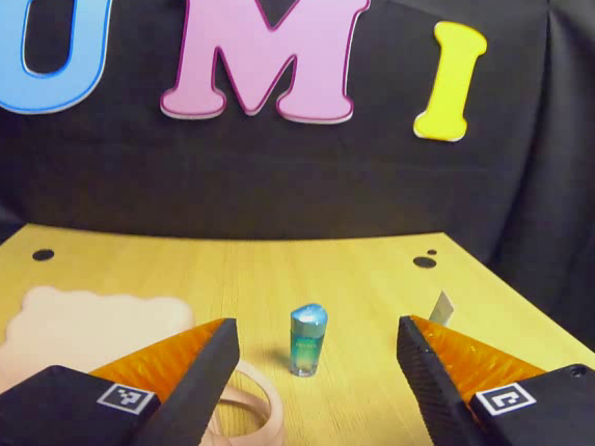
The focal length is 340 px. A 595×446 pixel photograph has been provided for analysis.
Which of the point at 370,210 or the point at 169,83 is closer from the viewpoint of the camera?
the point at 169,83

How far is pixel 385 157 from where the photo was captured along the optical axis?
64.0 centimetres

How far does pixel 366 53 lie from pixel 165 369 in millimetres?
623

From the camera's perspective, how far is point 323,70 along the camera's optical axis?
51.7 cm

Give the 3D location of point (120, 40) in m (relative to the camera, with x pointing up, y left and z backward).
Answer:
(0.338, 0.318, -0.434)

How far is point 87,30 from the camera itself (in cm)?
39.7

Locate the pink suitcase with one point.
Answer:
(92, 334)

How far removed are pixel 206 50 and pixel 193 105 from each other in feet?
0.359

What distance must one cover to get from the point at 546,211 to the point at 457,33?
22.72 inches

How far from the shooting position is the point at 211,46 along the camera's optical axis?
45.9 cm

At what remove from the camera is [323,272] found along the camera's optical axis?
2.111ft

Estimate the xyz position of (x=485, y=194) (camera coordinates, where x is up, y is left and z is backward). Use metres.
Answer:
(0.065, -0.464, -0.727)

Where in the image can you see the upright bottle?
(308, 339)

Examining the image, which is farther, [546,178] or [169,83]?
[546,178]

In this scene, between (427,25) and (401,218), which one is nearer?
(427,25)

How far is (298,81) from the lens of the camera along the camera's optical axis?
0.524 m

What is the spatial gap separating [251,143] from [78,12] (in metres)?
0.443

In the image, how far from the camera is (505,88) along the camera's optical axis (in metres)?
0.593

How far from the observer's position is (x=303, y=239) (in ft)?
2.360
